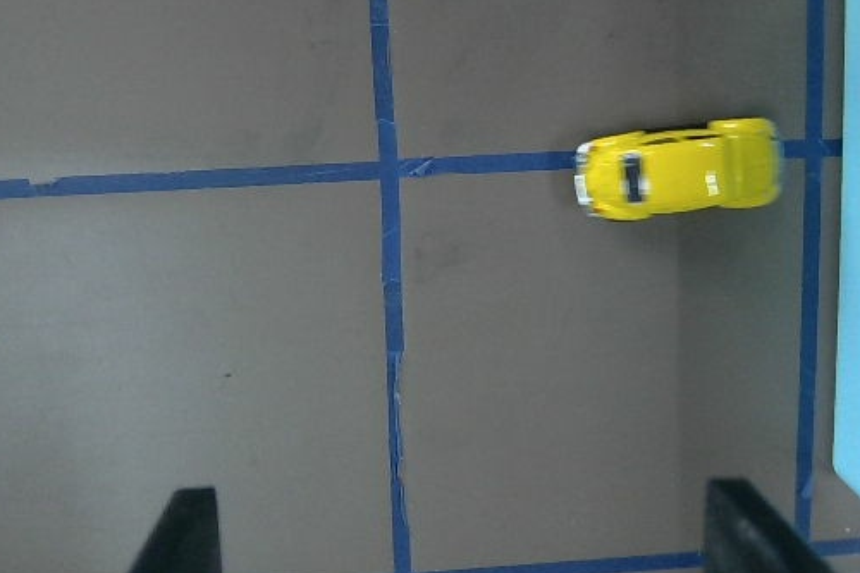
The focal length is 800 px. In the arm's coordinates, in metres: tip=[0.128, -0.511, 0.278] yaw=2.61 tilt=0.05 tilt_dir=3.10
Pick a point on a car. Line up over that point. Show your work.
Car: pixel (637, 176)
Spot straight below the gripper: (396, 282)
Offset right in the picture ~ 0.123 m
Offset up in the picture ~ 0.059 m
Picture right, in the arm's axes = (cos(yaw), sin(yaw)) = (cos(2.61), sin(2.61)) = (-0.862, 0.507)
Picture up, in the arm's axes = (-sin(yaw), cos(yaw)) = (-0.507, -0.862)
Move = offset right * picture right + offset up * picture up = 0.123 * (-0.862, 0.507) + 0.059 * (-0.507, -0.862) = (-0.136, 0.012) m
Target = tip + move = (0.128, -0.511) + (-0.136, 0.012) = (-0.008, -0.499) m
Length of the move = sqrt((-0.136)**2 + 0.012**2) = 0.137 m
Already lined up (within 0.02 m)? 0.137 >= 0.02, so no
